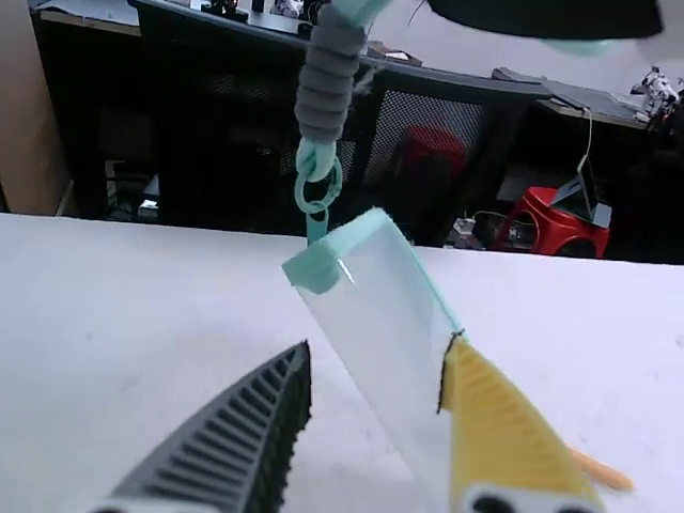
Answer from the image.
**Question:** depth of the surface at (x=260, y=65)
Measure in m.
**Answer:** Depth: 0.489 m.

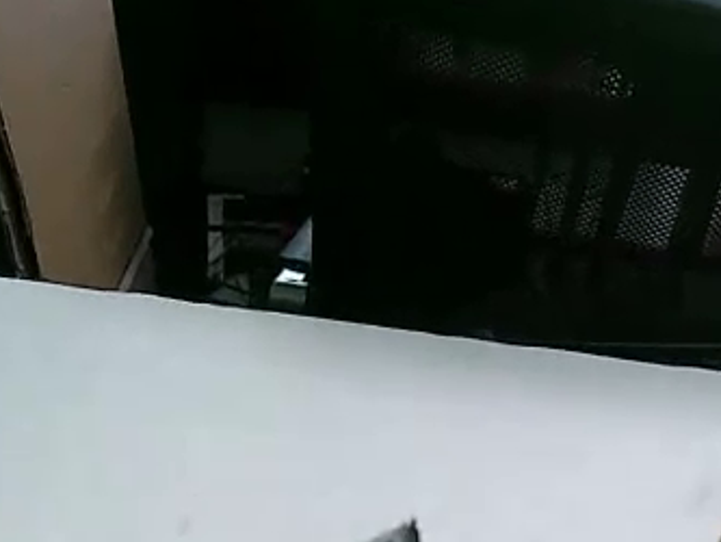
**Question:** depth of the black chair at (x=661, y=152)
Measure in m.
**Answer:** Depth: 0.556 m.

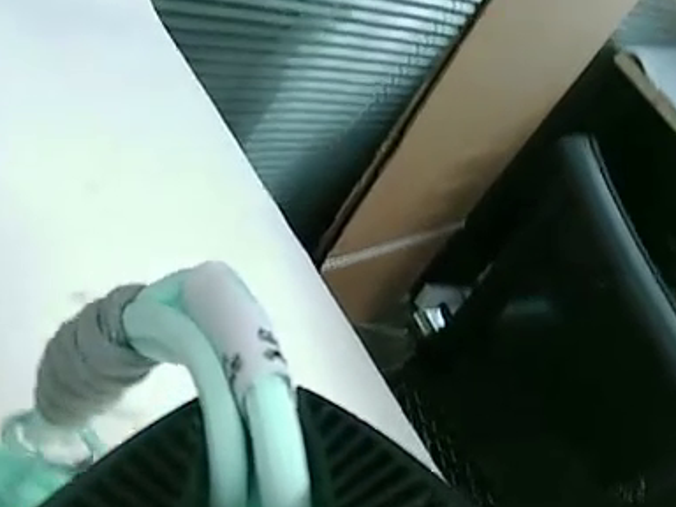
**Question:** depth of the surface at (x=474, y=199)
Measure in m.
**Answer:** Depth: 1.531 m.

